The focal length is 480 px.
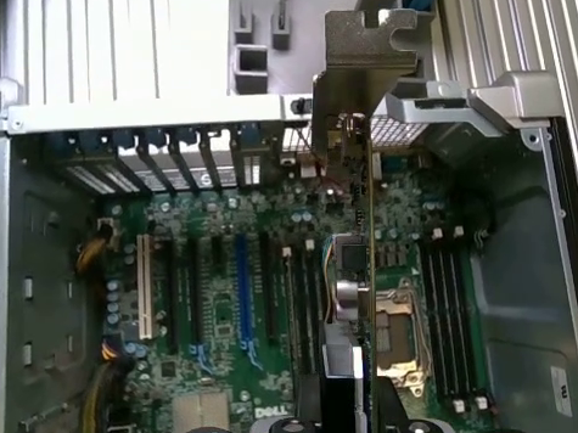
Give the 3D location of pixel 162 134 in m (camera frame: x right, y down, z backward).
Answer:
(-0.082, -0.053, -0.312)

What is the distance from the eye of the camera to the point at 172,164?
350 mm

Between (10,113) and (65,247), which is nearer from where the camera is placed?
(10,113)

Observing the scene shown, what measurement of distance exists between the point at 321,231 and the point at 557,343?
0.673 feet

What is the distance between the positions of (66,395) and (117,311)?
83 millimetres

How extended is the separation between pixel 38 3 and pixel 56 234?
0.274 meters

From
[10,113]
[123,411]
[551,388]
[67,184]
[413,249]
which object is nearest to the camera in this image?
[10,113]

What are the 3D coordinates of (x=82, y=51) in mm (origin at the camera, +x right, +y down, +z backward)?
(-201, -161, -470)

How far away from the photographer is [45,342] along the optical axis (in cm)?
30.8

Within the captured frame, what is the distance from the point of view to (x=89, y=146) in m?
0.312

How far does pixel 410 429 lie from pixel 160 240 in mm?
349

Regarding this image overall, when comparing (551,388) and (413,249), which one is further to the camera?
(413,249)

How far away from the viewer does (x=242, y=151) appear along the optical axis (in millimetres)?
329

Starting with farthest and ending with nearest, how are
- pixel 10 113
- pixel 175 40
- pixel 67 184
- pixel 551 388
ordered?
pixel 175 40, pixel 67 184, pixel 551 388, pixel 10 113

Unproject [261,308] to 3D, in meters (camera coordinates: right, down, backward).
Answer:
(-0.024, 0.079, -0.416)

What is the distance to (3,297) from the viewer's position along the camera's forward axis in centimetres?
26.5

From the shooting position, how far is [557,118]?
0.299 m

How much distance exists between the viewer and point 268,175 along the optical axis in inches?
15.93

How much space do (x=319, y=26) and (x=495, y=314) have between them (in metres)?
0.321

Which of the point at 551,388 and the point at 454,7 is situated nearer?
the point at 551,388

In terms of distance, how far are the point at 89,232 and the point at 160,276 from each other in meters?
0.068

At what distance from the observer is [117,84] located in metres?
0.466

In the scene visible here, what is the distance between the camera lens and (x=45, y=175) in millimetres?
324
